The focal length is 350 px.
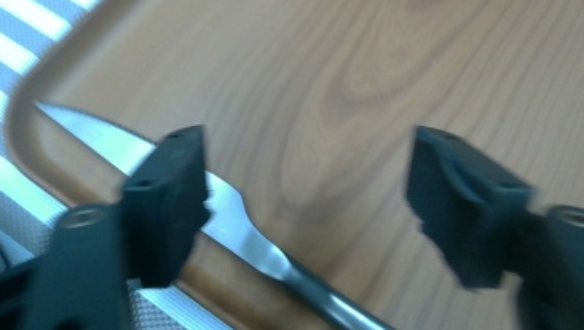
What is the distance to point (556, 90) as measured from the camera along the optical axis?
0.534 ft

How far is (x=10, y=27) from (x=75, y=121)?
69 millimetres

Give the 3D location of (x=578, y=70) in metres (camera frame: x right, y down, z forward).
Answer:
(0.136, -0.045, 0.166)

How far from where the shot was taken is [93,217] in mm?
71

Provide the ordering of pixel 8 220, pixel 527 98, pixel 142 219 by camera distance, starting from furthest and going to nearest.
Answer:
1. pixel 527 98
2. pixel 8 220
3. pixel 142 219

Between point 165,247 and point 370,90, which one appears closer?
point 165,247

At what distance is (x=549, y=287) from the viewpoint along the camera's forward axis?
6.3 cm

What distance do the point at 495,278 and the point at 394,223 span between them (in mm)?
61

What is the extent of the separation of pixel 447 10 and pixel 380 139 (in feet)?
0.266

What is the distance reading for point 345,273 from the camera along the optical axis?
5.29 inches

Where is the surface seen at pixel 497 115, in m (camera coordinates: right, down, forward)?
(0.093, -0.022, 0.158)

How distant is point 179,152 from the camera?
8.8 cm

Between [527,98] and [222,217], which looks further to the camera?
[527,98]

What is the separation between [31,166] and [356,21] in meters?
0.159

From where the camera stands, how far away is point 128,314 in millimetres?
53

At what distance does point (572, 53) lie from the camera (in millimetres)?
169

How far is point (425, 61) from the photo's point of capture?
0.165 metres

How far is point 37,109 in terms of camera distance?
14.8cm

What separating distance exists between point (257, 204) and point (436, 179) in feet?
0.239

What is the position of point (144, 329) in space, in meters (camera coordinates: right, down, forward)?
(-0.056, 0.062, 0.129)

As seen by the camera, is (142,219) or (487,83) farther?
(487,83)

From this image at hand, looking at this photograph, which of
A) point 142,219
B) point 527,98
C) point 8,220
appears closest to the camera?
point 142,219
